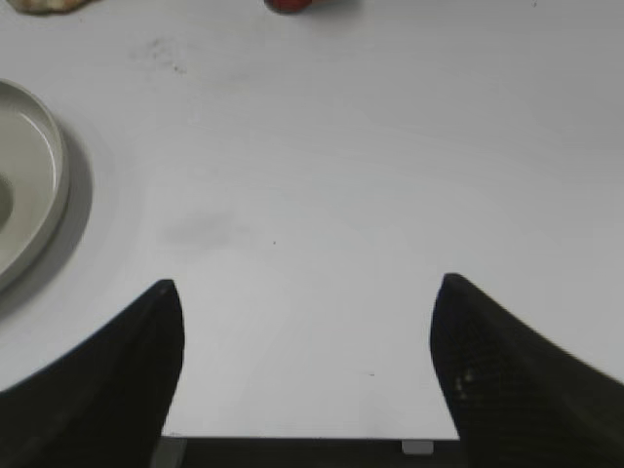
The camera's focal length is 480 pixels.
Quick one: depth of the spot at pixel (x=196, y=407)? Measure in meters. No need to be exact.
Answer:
Approx. 0.31 meters
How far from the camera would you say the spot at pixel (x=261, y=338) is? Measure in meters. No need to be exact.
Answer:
Approx. 0.33 meters
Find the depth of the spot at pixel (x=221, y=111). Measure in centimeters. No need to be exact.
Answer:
Approx. 44 centimeters
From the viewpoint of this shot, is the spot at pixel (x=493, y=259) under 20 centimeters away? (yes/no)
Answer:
No
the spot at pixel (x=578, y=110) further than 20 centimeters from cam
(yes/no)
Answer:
Yes
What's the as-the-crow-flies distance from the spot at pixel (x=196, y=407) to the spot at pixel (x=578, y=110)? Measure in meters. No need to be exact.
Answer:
Approx. 0.37 meters
